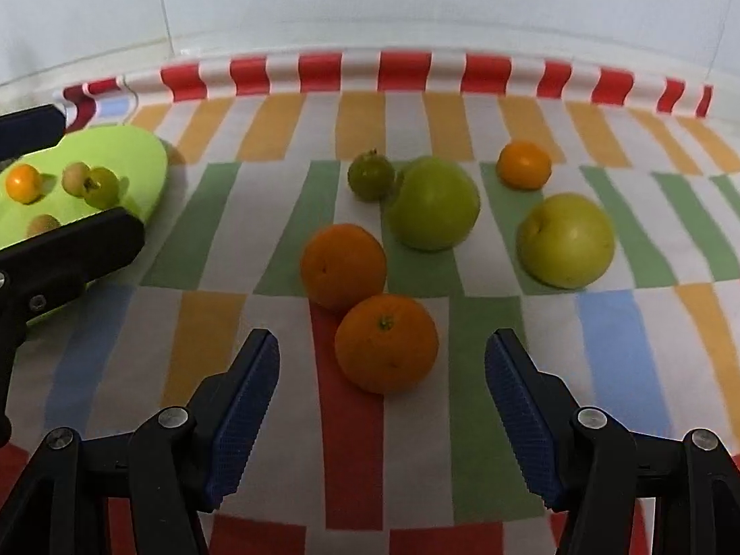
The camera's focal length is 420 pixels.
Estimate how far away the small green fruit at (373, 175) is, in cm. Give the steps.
Actual size: about 2.9 cm
Opposite edges: (355, 194), (389, 160)
Size in the image = sqrt((389 - 355)^2 + (194 - 160)^2) = 48 px
Depth = focal length * actual size / size in the image = 420 * 2.9 / 48 = 25.4 cm
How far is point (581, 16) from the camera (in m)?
0.329
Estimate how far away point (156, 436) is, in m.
0.064
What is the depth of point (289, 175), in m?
0.275
